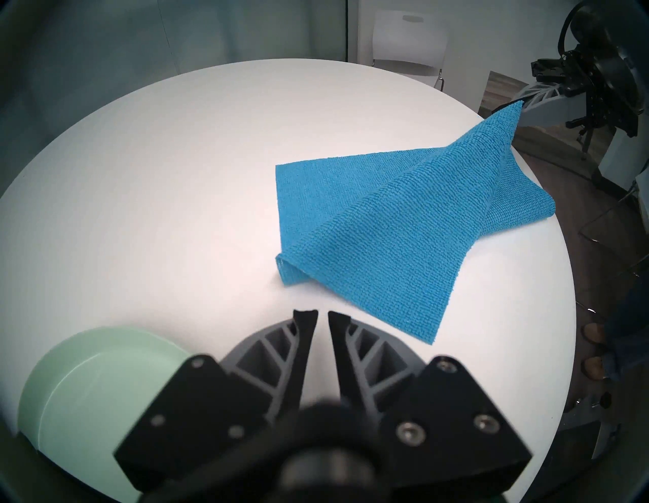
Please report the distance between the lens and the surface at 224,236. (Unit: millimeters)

Roughly 193 mm.

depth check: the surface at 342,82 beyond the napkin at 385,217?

Yes.

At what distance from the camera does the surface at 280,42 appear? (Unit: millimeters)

Roughly 1033 mm.

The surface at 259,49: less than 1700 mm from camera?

Yes.

